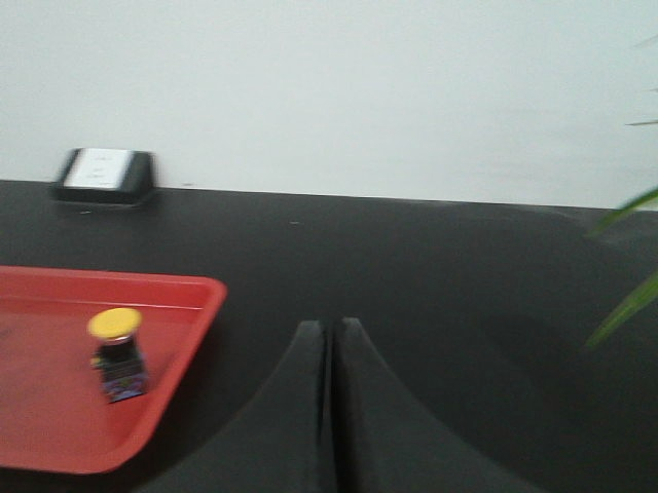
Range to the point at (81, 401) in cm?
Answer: 45.3 cm
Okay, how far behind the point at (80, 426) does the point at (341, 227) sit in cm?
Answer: 37.5 cm
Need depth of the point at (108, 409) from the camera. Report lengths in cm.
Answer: 44.4 cm
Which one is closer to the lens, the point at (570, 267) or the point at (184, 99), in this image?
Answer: the point at (570, 267)
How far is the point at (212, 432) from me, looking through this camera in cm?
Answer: 42.1 cm
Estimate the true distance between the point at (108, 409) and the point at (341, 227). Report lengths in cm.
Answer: 44.4 cm
